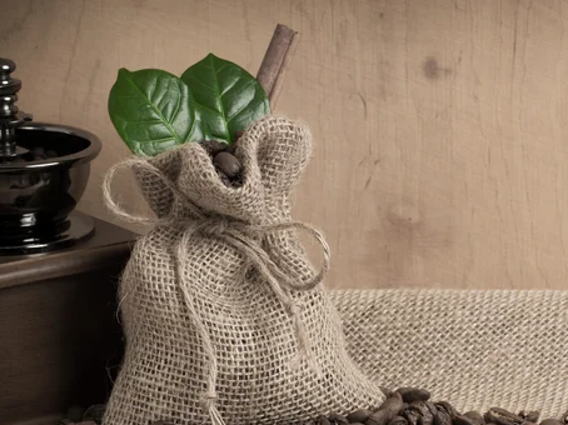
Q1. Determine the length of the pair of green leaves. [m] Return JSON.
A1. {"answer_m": 0.052}

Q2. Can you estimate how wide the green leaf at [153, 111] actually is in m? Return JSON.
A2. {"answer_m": 0.028}

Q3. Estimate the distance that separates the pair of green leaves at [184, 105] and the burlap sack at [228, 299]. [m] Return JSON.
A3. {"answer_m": 0.068}

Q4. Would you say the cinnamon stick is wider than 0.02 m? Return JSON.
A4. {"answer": false}

